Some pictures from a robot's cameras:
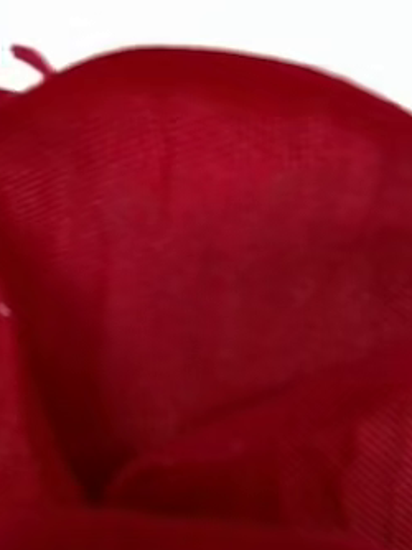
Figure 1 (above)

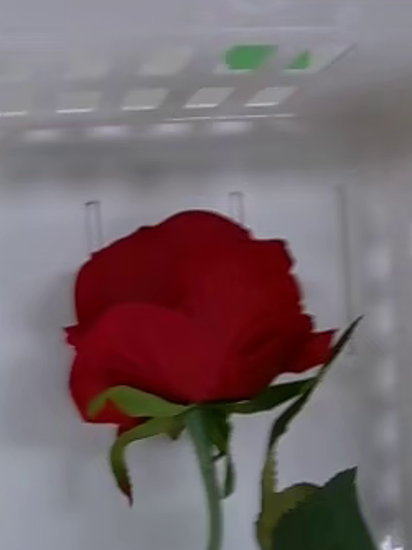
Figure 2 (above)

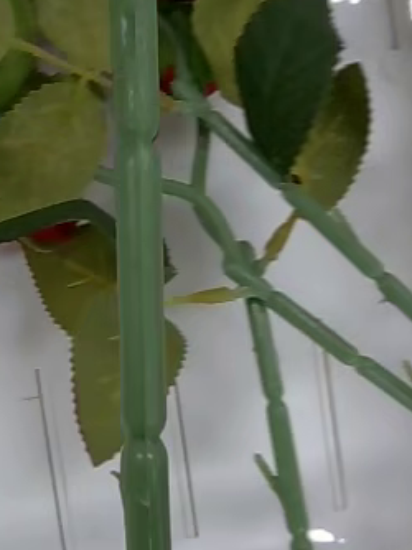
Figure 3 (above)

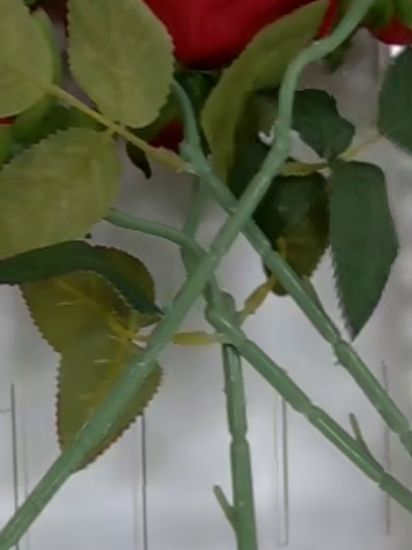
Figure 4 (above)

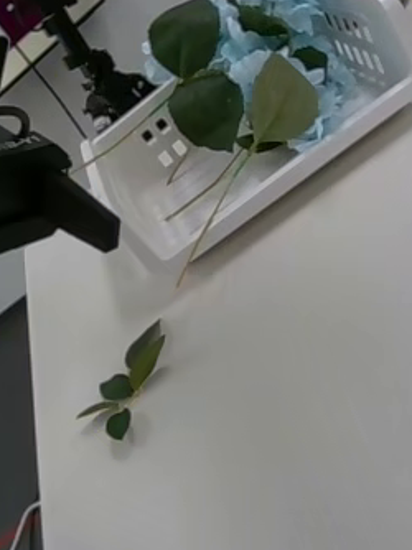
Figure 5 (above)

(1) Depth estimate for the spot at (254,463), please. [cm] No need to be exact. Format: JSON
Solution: {"estimate_cm": 50}
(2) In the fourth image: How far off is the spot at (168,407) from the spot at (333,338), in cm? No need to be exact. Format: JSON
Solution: {"estimate_cm": 7}
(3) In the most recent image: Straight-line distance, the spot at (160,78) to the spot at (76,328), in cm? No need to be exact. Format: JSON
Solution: {"estimate_cm": 35}
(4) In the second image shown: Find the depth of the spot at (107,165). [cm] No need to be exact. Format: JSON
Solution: {"estimate_cm": 26}
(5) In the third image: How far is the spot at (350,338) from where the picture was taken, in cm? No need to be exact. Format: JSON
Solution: {"estimate_cm": 26}
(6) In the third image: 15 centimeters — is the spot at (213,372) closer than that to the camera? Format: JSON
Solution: {"estimate": false}
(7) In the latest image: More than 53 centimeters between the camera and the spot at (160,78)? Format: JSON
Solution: {"estimate": true}
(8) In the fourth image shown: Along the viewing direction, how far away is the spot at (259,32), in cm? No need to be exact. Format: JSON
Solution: {"estimate_cm": 19}
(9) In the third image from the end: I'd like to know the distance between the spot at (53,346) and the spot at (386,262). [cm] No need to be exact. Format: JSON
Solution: {"estimate_cm": 14}
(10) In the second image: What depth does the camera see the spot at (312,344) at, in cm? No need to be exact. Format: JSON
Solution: {"estimate_cm": 23}
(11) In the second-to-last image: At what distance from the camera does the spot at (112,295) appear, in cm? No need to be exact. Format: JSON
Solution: {"estimate_cm": 22}
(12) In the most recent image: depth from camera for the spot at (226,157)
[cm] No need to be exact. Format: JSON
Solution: {"estimate_cm": 85}
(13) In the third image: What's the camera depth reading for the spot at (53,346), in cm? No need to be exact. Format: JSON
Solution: {"estimate_cm": 24}
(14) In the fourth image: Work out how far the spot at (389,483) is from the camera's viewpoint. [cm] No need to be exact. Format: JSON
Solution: {"estimate_cm": 29}
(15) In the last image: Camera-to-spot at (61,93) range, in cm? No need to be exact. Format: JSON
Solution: {"estimate_cm": 233}
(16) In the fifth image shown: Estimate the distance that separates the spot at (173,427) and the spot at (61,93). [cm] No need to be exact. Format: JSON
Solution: {"estimate_cm": 199}
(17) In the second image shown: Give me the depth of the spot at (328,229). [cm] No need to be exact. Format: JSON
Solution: {"estimate_cm": 29}
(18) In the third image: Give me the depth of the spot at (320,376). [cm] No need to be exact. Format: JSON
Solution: {"estimate_cm": 26}
